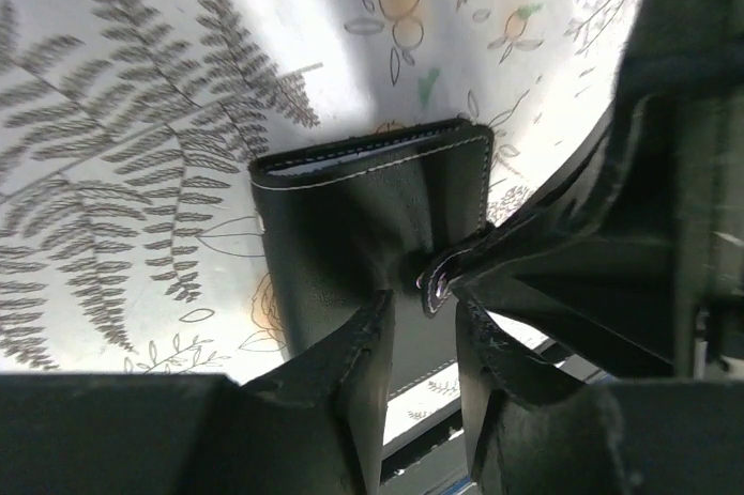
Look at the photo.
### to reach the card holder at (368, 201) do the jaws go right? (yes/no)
No.

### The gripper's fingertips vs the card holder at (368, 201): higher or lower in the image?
Lower.

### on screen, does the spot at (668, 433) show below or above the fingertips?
Below.

